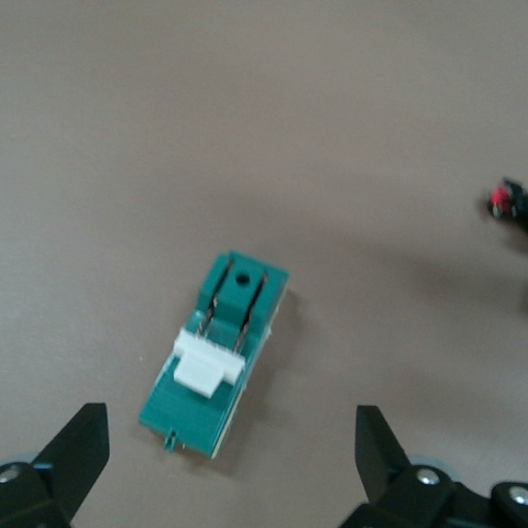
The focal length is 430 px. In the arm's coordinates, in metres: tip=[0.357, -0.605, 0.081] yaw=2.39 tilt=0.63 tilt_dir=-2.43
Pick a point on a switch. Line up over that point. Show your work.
Switch: pixel (222, 369)
Going straight down, the gripper lands at: (230, 458)
Gap right in the image ≈ -0.004 m
Gap up in the image ≈ 0.037 m
Image right, in the arm's axes = (cos(yaw), sin(yaw)) = (cos(2.39), sin(2.39)) = (-0.731, 0.683)
Image up, in the arm's axes = (-sin(yaw), cos(yaw)) = (-0.683, -0.731)
Move = gap right × image right + gap up × image up = -0.004 × (-0.731, 0.683) + 0.037 × (-0.683, -0.731) = (-0.022, -0.030) m
Target = tip + move = (0.357, -0.605) + (-0.022, -0.030) = (0.335, -0.635) m
Length of the move = √((-0.022)² + (-0.030)²) = 0.037 m
Lined up before moving (within 0.02 m)? 0.037 ≥ 0.02, so no
